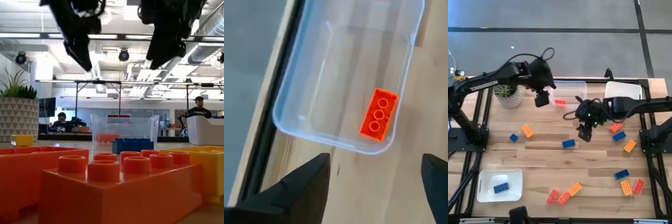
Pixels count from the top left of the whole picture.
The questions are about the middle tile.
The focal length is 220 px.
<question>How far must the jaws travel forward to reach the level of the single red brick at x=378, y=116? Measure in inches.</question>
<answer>7.1</answer>
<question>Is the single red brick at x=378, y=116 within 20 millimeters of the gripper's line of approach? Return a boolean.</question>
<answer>False</answer>
